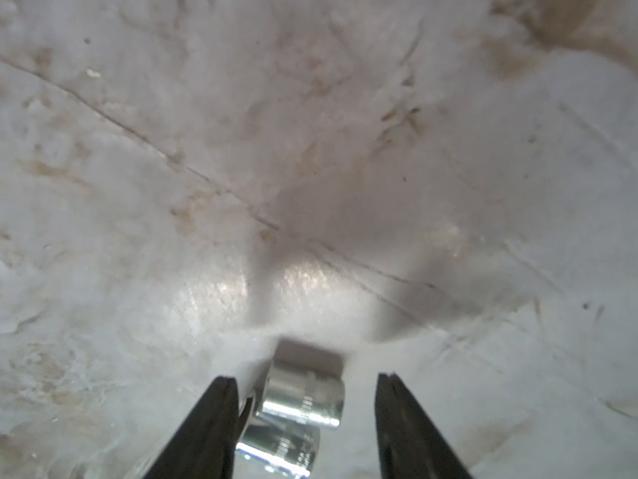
**How long is the small shiny socket at x=303, y=396, measured along its longest visible side (centimeters)? Leave out the unit.**
2.5

**please estimate depth for the small shiny socket at x=303, y=396
Give it in centimeters. Leave out the unit.**
10.3

